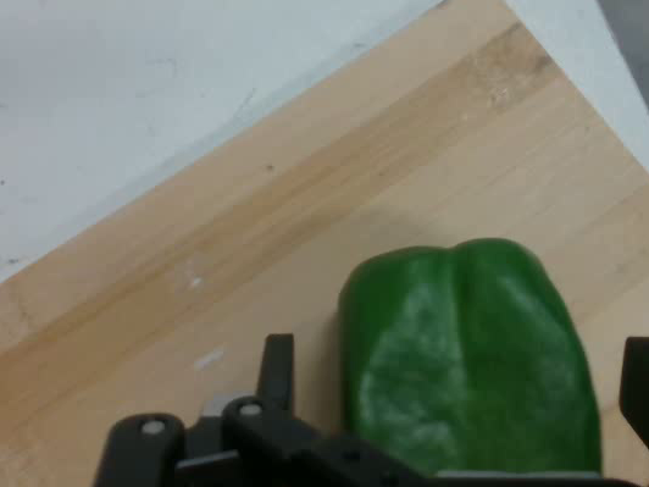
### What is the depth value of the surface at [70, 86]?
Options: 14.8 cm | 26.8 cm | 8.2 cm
26.8 cm

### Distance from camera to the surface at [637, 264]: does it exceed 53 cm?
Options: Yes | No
No

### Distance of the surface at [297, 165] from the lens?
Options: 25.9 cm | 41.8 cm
25.9 cm

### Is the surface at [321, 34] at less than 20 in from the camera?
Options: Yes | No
Yes

